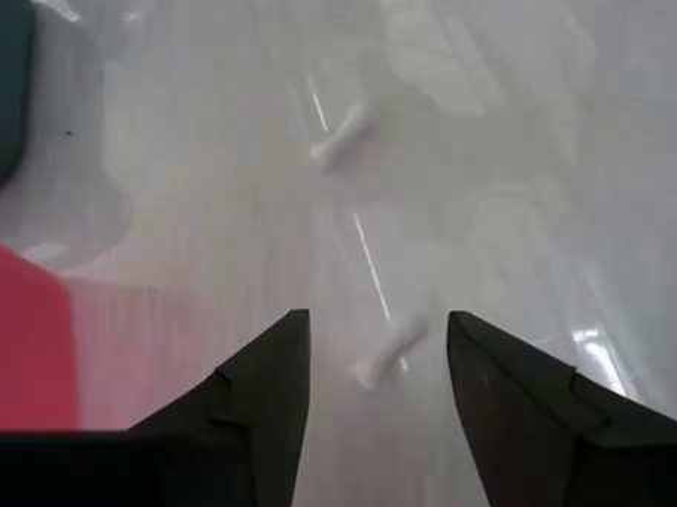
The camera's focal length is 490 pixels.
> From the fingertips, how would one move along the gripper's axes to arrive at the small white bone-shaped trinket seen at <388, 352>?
Right 4 mm, down 17 mm, forward 18 mm.
